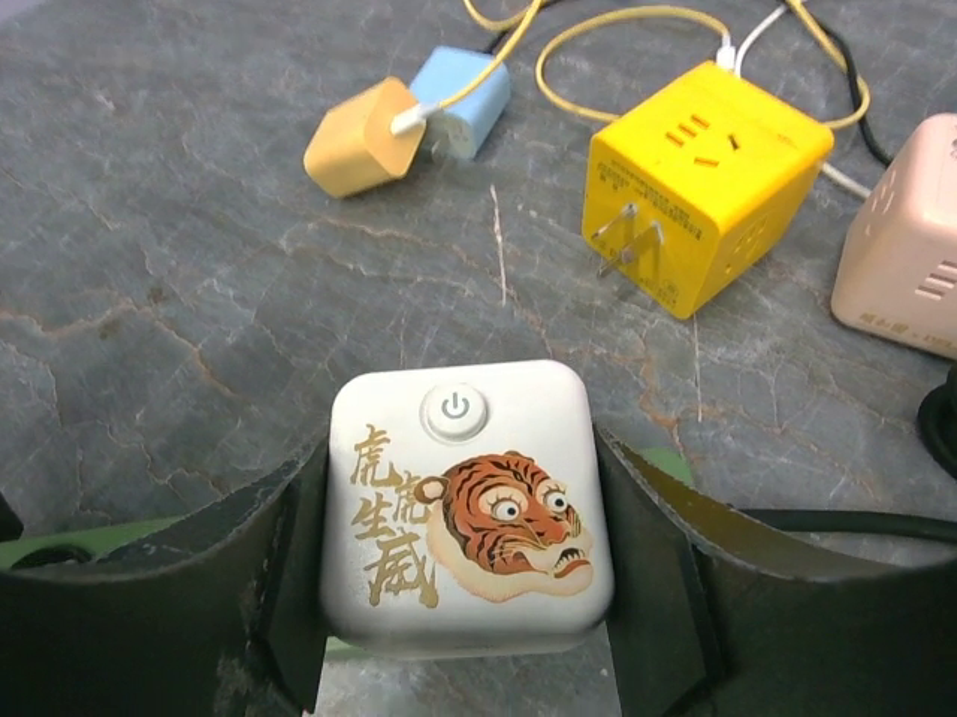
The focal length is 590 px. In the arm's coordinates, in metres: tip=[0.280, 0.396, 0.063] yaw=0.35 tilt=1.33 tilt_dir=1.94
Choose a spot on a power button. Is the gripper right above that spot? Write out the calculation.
Power button: pixel (455, 411)
Spot straight below the gripper: (468, 441)
Offset right in the picture ≈ 0.001 m
Offset up in the picture ≈ -0.004 m
Picture right, in the arm's axes = (cos(yaw), sin(yaw)) = (cos(0.35), sin(0.35)) = (0.939, 0.343)
Picture up, in the arm's axes = (-sin(yaw), cos(yaw)) = (-0.343, 0.939)
Move = offset right × picture right + offset up × picture up = 0.001 × (0.939, 0.343) + (-0.004) × (-0.343, 0.939) = (0.002, -0.003) m
Target = tip + move = (0.280, 0.396) + (0.002, -0.003) = (0.282, 0.393) m
Distance to move = √(0.002² + (-0.003)²) = 0.004 m
Lined up (within 0.02 m)? 0.004 < 0.02, so yes
